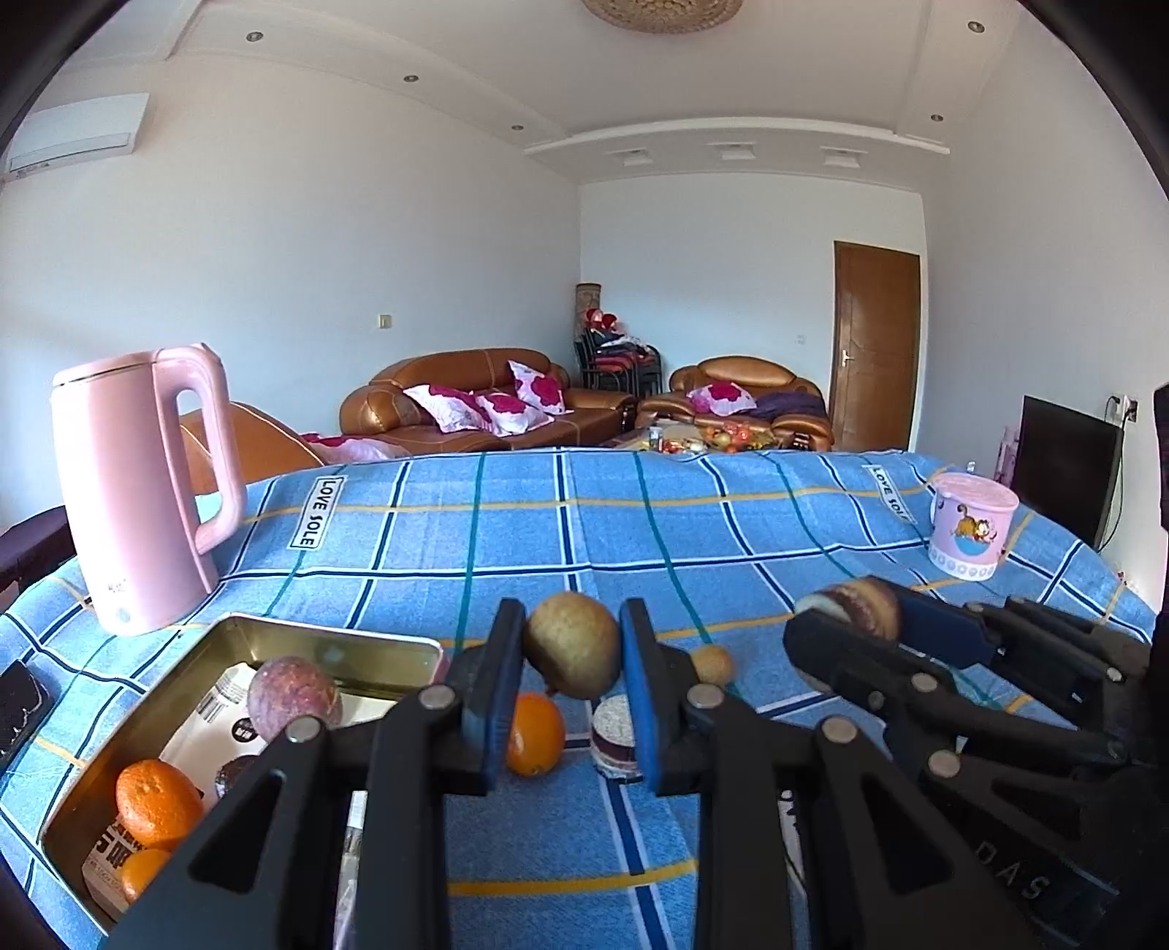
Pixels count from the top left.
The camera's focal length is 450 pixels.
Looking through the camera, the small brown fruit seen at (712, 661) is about 22.4 centimetres away.
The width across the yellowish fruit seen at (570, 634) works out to 2.3 centimetres.
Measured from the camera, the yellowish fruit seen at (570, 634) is 10.5 centimetres away.
